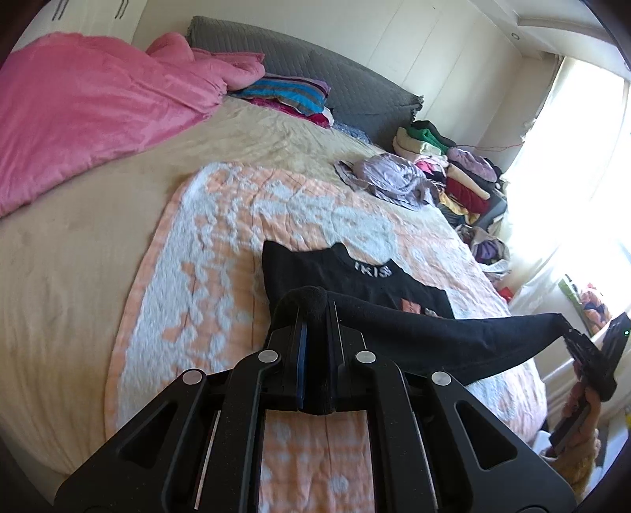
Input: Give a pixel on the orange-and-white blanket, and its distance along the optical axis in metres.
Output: column 221, row 253, 0.327 meters
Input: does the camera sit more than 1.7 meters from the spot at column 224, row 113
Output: No
